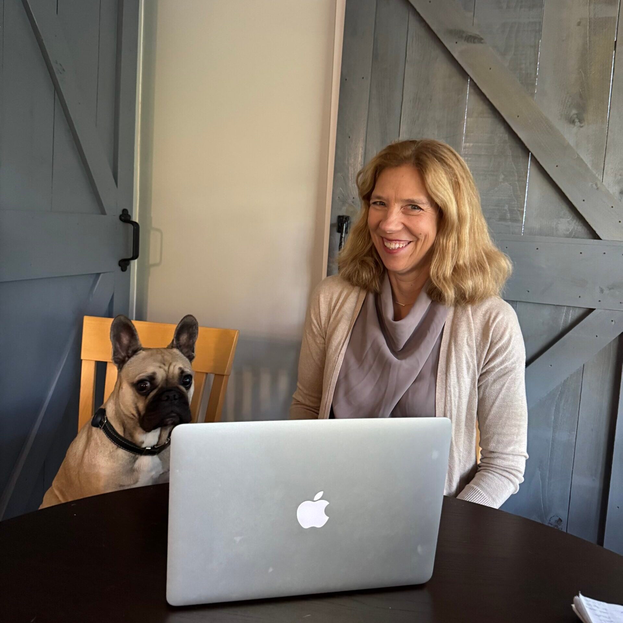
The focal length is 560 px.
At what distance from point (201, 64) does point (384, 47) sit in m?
0.79

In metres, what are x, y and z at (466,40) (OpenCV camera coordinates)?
(0.55, -0.97, 1.99)

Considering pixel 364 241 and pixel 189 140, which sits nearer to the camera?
pixel 364 241

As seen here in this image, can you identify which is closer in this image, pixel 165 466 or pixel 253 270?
pixel 165 466

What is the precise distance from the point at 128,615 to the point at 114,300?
1822mm

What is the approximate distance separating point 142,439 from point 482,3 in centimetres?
185

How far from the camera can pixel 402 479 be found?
76 cm

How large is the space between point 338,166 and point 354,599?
168 cm

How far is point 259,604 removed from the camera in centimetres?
75

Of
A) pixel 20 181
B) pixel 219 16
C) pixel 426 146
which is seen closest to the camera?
pixel 426 146

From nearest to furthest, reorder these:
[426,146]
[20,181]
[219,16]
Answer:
[426,146] → [20,181] → [219,16]

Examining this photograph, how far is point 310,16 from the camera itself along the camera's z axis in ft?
7.23

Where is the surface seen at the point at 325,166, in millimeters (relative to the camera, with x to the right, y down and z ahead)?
(58, -584, 2248)

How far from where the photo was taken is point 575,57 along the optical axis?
1919 millimetres

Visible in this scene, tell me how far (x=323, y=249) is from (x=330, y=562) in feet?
5.33

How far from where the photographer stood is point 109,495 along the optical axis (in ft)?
3.47

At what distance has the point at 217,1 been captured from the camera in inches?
90.7

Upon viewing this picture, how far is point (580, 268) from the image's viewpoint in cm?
196

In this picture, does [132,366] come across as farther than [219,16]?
No

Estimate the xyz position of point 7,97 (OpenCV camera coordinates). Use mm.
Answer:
(-934, -658, 1712)

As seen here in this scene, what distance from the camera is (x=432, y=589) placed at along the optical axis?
2.65 ft

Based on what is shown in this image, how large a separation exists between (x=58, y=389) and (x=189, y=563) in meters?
1.64

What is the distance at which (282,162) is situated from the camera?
229cm
